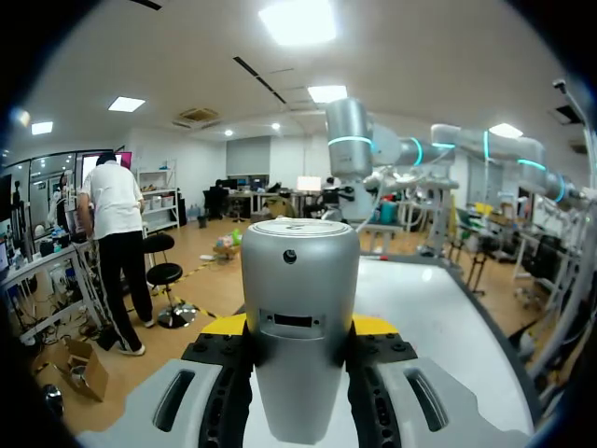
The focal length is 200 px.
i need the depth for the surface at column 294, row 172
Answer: about 5.19 m
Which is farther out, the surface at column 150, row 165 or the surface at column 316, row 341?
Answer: the surface at column 150, row 165
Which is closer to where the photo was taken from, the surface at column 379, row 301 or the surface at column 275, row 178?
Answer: the surface at column 379, row 301
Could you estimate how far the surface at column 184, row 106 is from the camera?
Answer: about 2.65 m
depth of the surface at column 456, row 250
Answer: about 2.75 m
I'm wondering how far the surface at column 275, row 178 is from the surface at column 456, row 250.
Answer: about 4.73 m
